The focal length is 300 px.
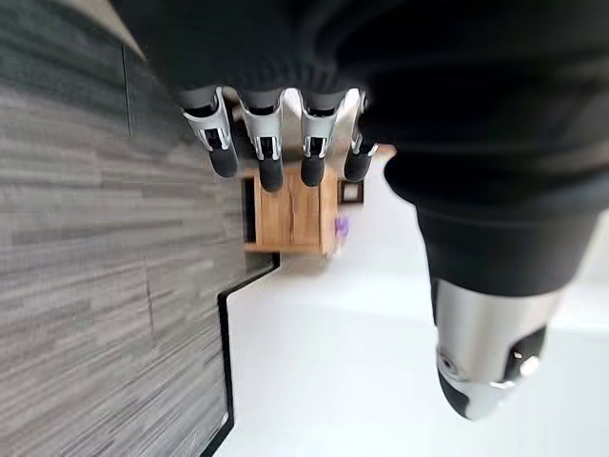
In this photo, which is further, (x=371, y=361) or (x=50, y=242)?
(x=371, y=361)

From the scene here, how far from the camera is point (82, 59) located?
25.49 inches

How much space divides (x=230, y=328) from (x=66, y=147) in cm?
82.4

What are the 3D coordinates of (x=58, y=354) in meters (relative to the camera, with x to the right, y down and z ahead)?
(-0.561, 0.242, 0.658)

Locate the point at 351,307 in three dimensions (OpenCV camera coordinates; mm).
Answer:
(146, 221, 1068)

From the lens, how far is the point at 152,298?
88.8 centimetres

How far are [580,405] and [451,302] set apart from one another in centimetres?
116.8

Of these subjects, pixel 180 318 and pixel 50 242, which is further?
pixel 180 318

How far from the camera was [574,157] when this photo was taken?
0.200 feet

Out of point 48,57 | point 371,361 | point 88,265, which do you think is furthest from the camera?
point 371,361

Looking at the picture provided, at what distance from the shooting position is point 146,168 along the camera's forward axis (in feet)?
2.71

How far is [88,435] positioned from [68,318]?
1.010 feet

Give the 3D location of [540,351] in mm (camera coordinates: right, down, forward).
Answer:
(86, 40, 112)

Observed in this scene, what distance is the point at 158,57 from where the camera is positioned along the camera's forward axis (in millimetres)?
72

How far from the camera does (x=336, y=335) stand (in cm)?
108.2

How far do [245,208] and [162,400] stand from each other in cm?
76.6

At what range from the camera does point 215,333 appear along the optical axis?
117.5 centimetres

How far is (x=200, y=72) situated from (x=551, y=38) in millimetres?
74

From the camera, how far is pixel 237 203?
124.4 cm

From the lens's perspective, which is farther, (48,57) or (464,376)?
(48,57)

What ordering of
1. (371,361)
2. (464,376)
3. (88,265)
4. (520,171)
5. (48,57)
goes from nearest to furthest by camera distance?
(520,171)
(464,376)
(48,57)
(88,265)
(371,361)

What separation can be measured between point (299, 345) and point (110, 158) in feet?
2.76

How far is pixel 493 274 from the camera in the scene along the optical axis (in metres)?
0.08
